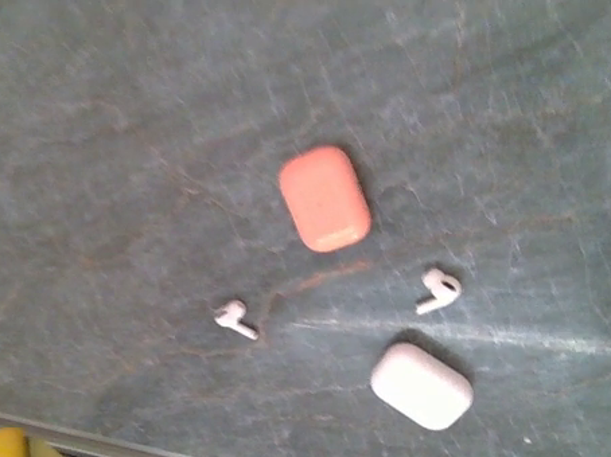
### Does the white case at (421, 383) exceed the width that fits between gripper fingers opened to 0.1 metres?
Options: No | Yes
No

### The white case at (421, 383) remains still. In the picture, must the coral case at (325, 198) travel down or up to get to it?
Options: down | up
down

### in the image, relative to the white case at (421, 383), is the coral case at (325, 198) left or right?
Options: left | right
left

